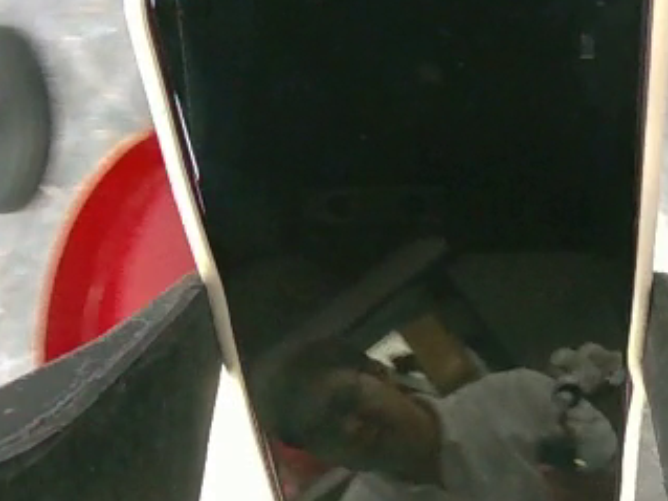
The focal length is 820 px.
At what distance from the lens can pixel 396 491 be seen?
0.160 meters

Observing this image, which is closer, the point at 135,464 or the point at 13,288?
the point at 135,464

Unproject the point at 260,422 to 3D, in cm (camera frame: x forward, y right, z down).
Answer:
(15.4, -1.3, 3.1)

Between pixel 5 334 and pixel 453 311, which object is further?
pixel 5 334

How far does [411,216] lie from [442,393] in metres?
0.037

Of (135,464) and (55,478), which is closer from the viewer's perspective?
(55,478)

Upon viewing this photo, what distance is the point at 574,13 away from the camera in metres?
0.104

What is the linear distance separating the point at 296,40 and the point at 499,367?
6.6 centimetres

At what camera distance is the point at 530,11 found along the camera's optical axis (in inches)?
4.11

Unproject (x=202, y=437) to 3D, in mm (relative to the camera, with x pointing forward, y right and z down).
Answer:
(135, -20, 29)

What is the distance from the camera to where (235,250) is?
13.4cm

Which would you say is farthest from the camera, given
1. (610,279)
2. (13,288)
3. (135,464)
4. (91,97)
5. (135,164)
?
(13,288)

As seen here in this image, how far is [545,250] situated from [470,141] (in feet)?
0.074

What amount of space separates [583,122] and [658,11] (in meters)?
0.019

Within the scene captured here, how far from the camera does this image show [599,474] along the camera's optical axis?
15.2cm

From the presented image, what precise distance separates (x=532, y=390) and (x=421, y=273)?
3.2 centimetres

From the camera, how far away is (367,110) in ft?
0.383

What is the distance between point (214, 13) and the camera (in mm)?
112

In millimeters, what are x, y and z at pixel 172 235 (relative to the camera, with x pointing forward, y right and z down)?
(422, -78, -8)

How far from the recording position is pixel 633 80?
108 millimetres

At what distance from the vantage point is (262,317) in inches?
5.55

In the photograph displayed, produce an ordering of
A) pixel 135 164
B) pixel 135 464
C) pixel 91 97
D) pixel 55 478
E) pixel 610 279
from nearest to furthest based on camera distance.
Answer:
1. pixel 55 478
2. pixel 135 464
3. pixel 610 279
4. pixel 135 164
5. pixel 91 97

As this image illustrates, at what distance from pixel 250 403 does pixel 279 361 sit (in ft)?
0.037
